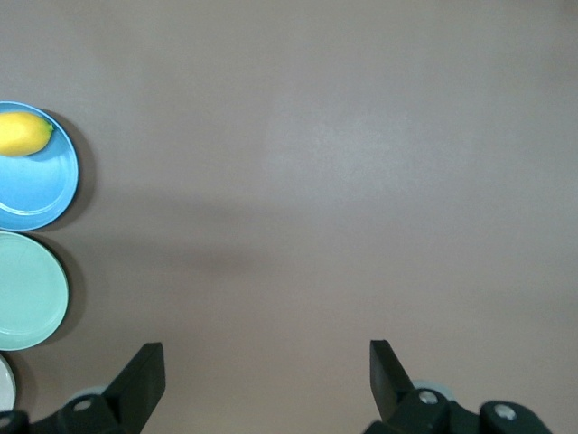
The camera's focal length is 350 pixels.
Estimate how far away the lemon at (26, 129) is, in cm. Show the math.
Real size: about 6.2 cm
Edge pixels: (26, 112), (26, 155)
Size in pixels = 155 - 112 = 43 px
Distance = focal length * real size / size in pixels = 350 * 6.2 / 43 = 50.5 cm
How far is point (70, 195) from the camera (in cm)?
55.4
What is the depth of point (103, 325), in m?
0.595
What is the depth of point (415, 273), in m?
0.588
